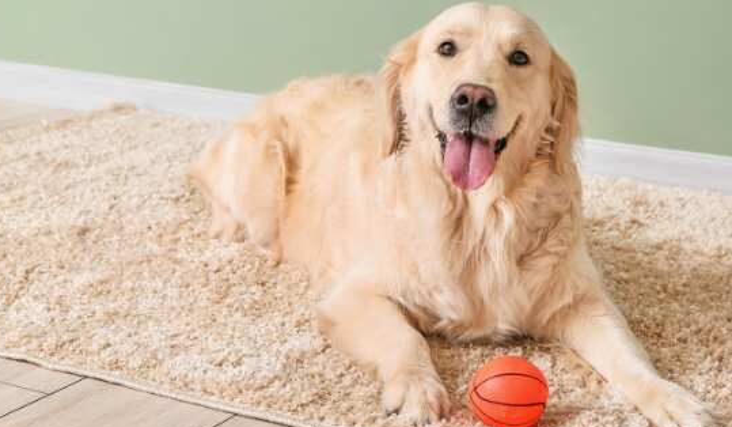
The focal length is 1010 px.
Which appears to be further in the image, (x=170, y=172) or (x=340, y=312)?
(x=170, y=172)

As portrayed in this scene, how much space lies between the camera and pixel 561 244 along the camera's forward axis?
2406mm

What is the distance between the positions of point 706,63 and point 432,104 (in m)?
1.75

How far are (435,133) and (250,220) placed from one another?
103 centimetres

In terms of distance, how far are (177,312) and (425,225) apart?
707 millimetres

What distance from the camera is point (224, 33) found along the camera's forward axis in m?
4.83

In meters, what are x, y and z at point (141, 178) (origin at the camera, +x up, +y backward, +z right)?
(0.13, -3.91, -0.87)

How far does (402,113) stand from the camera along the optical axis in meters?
2.49

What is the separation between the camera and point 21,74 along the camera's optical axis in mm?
5579

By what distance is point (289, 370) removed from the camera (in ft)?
7.42

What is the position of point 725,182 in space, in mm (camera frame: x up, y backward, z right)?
(114, -3738, 1339)

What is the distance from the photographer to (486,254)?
2.38 meters

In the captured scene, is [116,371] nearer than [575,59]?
Yes

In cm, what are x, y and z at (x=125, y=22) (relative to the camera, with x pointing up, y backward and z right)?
(98, -516, -123)

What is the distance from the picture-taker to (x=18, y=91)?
18.4 ft

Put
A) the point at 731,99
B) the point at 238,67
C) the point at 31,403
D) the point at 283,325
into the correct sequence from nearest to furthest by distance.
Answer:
the point at 31,403
the point at 283,325
the point at 731,99
the point at 238,67

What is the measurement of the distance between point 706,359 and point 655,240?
965mm

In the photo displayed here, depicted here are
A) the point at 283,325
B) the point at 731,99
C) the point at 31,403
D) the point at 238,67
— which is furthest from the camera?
the point at 238,67

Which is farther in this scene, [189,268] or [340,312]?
[189,268]

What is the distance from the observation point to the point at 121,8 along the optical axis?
5.15 m

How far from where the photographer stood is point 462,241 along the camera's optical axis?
7.81 ft

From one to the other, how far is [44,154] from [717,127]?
2735mm

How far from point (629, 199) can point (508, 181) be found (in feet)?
4.81
